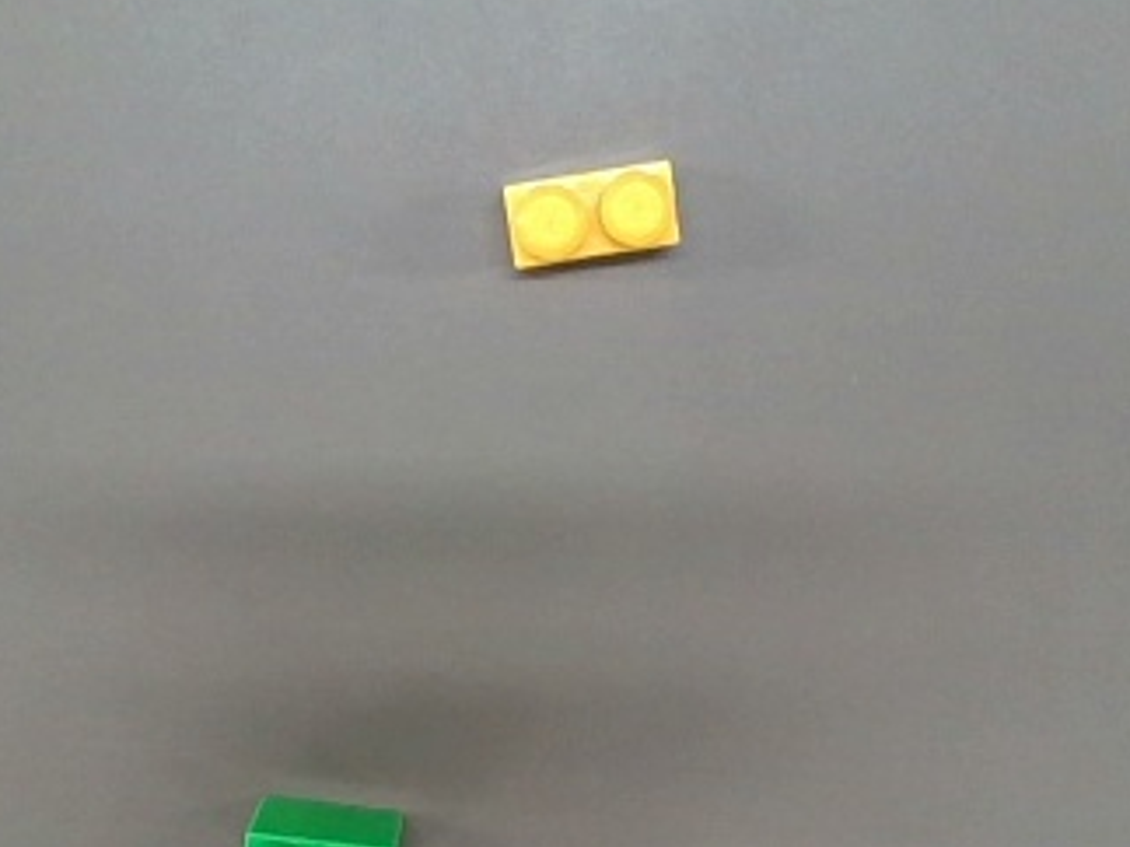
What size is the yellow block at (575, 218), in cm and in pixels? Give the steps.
Real span: about 6.3 cm
Opposite edges: (507, 230), (673, 202)
Span in pixels = sqrt((673 - 507)^2 + (230 - 202)^2) = 168 px
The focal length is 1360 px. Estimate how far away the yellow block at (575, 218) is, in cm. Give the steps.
Depth = focal length * real span / span in pixels = 1360 * 6.3 / 168 = 51.0 cm
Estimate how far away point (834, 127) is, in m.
0.514
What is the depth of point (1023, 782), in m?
0.572
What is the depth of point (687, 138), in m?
0.515
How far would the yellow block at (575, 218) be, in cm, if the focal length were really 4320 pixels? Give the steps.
Depth = focal length * real span / span in pixels = 4320 * 6.3 / 168 = 162.0 cm
